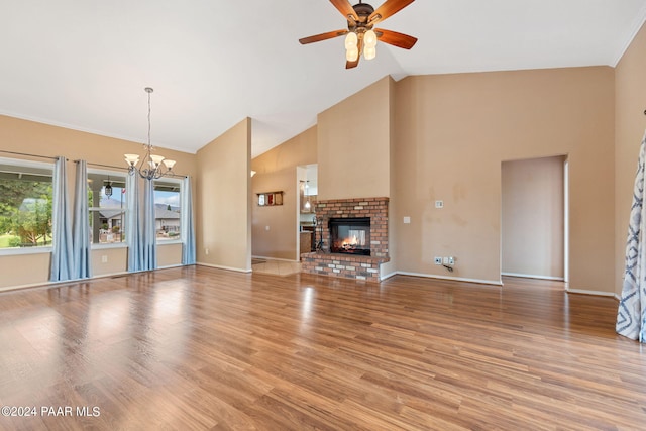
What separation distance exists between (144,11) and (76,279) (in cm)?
472

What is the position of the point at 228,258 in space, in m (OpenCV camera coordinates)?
(-2.12, 0.97, 6.38)

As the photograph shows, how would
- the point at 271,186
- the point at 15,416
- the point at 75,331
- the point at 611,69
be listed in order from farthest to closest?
the point at 271,186 → the point at 611,69 → the point at 75,331 → the point at 15,416

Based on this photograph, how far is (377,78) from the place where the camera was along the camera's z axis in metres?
5.33

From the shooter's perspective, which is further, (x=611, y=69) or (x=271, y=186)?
(x=271, y=186)

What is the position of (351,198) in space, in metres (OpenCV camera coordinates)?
(0.57, -0.34, 5.68)

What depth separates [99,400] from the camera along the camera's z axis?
1.77m

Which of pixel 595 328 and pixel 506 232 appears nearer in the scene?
pixel 595 328

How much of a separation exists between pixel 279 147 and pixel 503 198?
218 inches

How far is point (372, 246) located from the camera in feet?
17.8

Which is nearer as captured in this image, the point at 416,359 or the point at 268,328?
the point at 416,359

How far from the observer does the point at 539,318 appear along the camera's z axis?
320 centimetres

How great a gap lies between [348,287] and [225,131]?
4.41 m

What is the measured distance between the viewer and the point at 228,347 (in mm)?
2480

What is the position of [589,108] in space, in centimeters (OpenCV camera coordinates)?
(392, -157, 417)

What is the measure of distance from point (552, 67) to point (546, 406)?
15.9 ft

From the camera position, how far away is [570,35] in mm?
3561

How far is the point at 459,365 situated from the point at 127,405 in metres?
2.27

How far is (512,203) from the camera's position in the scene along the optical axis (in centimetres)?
545

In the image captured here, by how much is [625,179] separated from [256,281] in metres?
5.56

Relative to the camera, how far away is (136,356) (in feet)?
7.66

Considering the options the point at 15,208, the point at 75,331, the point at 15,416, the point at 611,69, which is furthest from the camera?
the point at 15,208

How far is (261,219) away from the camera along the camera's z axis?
27.6ft
